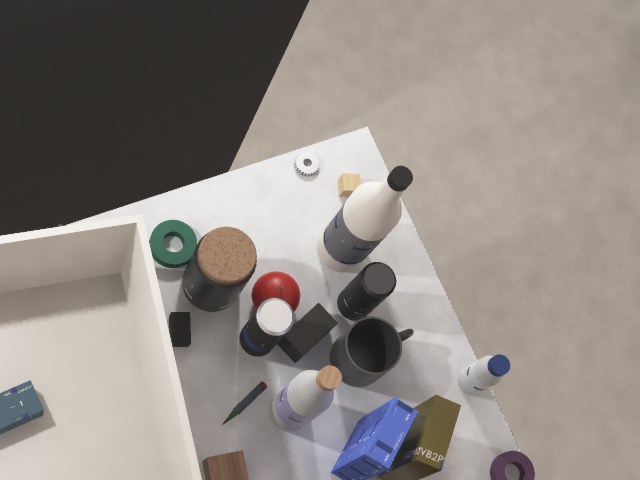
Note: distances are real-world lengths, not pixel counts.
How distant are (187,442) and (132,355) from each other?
0.894 feet

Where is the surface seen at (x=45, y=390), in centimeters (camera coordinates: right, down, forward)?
(-37.9, 20.8, 160.7)

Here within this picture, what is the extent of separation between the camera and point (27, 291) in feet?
5.40

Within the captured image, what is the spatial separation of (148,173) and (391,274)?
36.02 inches

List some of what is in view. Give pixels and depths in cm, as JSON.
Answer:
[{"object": "jar", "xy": [219, 269], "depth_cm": 157.5}, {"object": "bottle", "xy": [304, 398], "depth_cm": 153.2}]

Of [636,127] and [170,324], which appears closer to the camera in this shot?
[170,324]

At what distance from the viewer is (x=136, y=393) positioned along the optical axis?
5.370 ft

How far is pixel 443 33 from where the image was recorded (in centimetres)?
310.0

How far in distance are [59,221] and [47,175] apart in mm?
295

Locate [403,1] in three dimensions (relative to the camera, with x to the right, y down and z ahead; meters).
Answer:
(0.222, -0.635, 3.101)

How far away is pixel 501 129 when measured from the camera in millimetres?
3049

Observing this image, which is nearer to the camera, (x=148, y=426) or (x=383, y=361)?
(x=148, y=426)

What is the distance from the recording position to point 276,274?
1.69m

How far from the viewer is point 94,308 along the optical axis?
5.449 ft

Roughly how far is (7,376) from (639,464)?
1767 mm

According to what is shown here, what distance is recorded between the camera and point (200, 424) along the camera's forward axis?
1648 millimetres

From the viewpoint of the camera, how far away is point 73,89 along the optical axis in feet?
6.17
